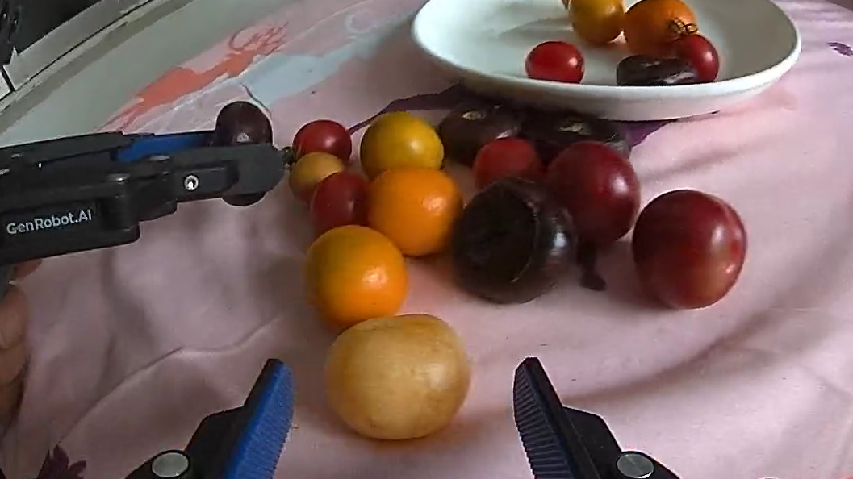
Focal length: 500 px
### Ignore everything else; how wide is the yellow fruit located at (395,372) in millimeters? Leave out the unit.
40

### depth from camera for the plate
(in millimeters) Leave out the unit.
340

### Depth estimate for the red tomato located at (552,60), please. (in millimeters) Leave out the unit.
240

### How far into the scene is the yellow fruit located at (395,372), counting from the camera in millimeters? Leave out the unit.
126

